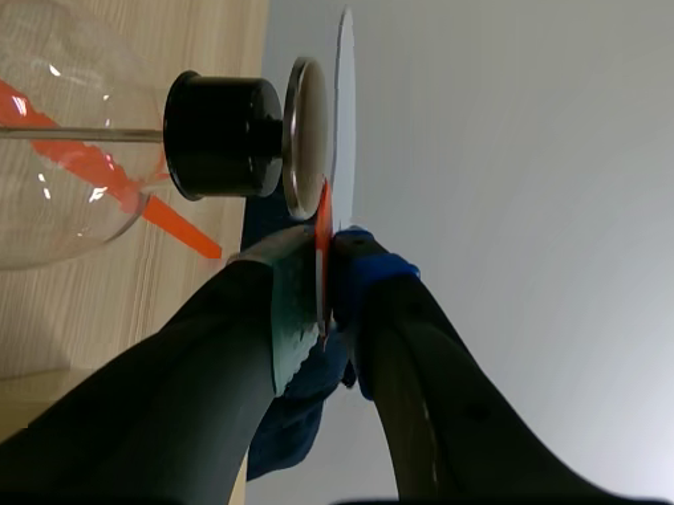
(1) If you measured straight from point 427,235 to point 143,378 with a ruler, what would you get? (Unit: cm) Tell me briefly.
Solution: approx 109.7 cm
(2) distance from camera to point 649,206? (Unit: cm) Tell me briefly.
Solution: I'd estimate 105.3 cm.
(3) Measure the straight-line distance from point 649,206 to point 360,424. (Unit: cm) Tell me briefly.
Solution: Roughly 96.6 cm.
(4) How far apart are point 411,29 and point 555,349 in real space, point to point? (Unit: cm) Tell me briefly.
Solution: Straight line: 83.3 cm.
